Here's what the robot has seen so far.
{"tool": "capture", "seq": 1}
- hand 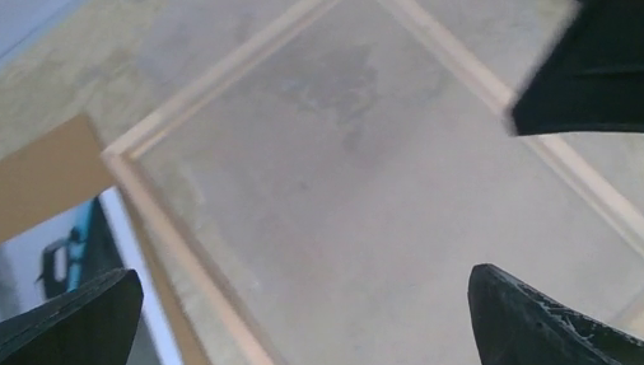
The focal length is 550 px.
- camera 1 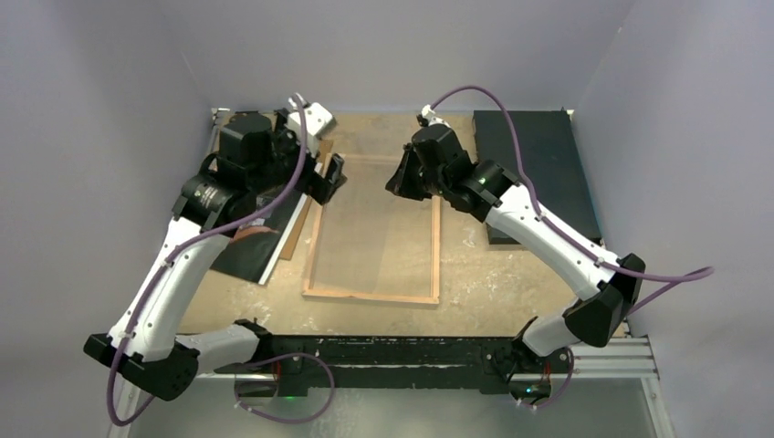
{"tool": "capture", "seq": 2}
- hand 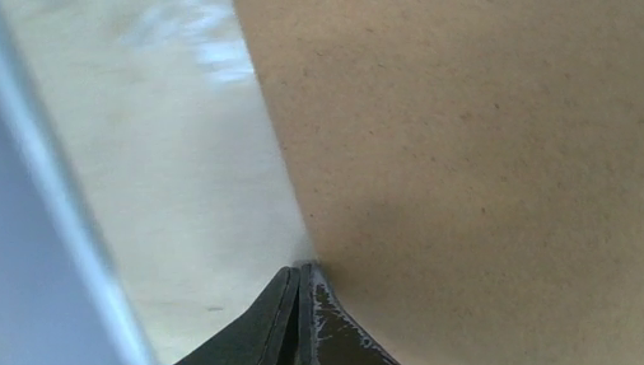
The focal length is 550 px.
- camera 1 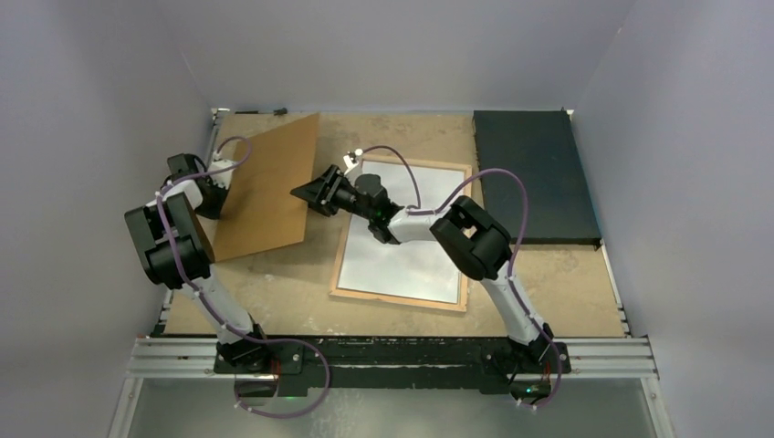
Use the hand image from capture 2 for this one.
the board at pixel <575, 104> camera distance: 4.5 in.
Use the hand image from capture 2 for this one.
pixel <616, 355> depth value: 5.2 in.
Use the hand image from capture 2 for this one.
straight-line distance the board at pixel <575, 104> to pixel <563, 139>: 0.3 in.
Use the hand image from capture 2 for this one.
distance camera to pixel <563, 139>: 4.6 in.
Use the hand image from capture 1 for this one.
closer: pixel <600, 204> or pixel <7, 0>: Pixel <600, 204>.
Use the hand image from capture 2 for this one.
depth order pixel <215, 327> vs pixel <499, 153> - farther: Pixel <215, 327>.
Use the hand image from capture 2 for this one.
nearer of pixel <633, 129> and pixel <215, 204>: Pixel <633, 129>.
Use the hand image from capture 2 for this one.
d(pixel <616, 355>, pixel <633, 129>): 2.3 in.
